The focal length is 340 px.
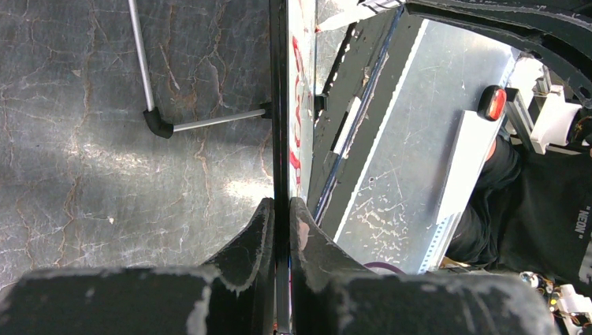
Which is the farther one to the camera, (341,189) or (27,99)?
(341,189)

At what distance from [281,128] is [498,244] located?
1.120 m

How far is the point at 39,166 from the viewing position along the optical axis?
0.672ft

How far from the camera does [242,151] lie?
1.008 feet

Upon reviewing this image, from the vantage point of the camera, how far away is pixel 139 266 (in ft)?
0.899

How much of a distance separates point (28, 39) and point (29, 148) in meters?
0.063

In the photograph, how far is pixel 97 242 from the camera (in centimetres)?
24.4

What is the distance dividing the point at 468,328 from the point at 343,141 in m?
0.378

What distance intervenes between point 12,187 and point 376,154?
0.384 m

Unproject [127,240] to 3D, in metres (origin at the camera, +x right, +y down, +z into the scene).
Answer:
(-0.131, 0.056, 0.259)

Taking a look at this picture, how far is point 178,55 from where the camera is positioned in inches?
9.46

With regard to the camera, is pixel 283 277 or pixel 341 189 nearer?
pixel 283 277

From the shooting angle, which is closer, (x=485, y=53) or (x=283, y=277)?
(x=283, y=277)

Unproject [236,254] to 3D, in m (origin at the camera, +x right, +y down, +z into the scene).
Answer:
(-0.015, 0.022, 0.086)

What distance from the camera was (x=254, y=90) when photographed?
0.293 m

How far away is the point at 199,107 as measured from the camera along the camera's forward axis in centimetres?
26.4

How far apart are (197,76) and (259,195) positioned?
0.442ft

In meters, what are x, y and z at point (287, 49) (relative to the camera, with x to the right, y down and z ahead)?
(-0.003, -0.036, 0.102)

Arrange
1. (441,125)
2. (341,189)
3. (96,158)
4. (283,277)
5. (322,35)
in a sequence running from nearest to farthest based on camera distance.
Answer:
1. (283,277)
2. (96,158)
3. (322,35)
4. (341,189)
5. (441,125)

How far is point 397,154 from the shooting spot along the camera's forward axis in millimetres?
500

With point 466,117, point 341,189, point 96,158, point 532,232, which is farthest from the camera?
point 532,232

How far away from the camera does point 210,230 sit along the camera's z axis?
31.2cm

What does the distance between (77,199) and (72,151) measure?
0.034 meters
